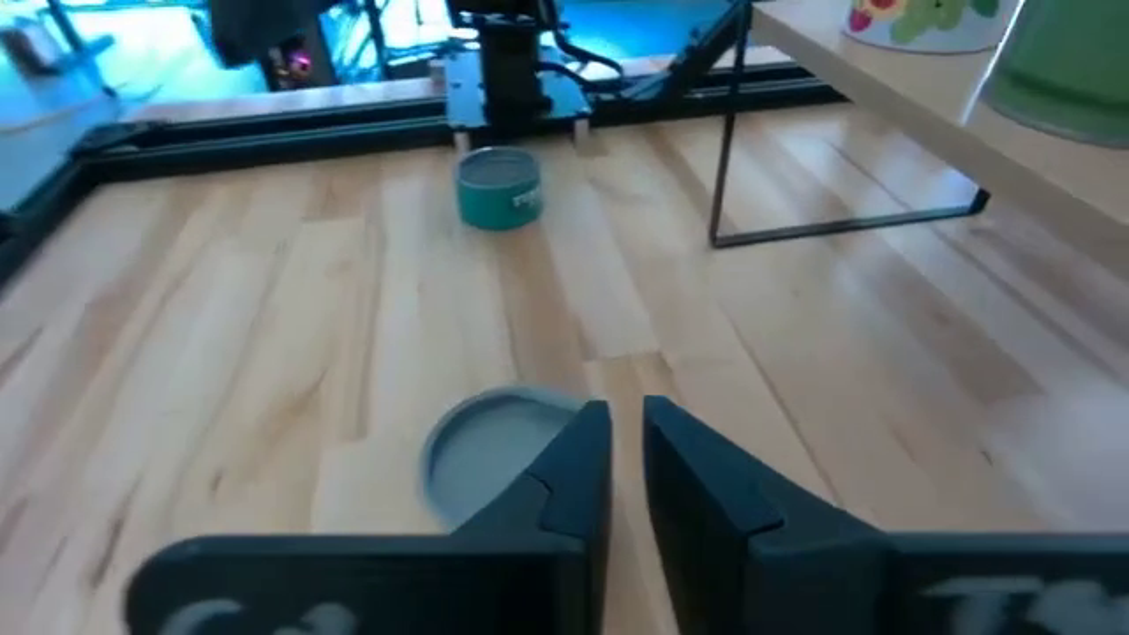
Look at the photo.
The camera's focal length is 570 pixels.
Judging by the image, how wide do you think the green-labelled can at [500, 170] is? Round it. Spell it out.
Six centimetres.
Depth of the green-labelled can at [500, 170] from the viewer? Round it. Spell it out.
Forty-one centimetres.
